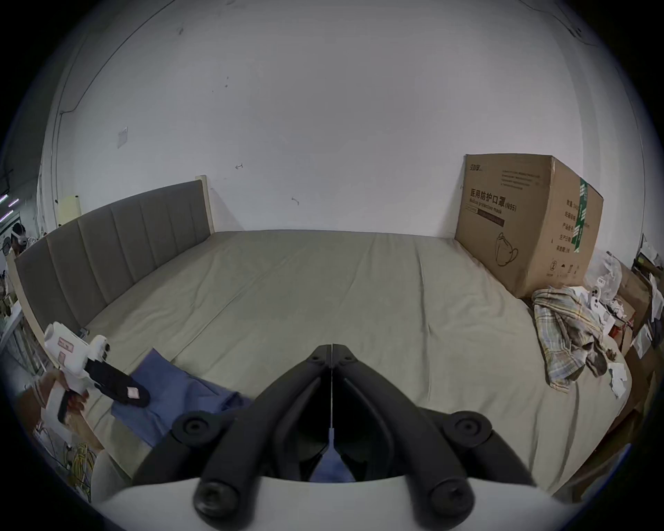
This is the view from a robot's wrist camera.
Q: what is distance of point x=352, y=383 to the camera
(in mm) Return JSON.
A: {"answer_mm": 72}
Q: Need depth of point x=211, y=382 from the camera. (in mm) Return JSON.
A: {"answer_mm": 268}
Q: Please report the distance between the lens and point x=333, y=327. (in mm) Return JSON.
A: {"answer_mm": 413}
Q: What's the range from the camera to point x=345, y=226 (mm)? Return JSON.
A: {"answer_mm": 1056}
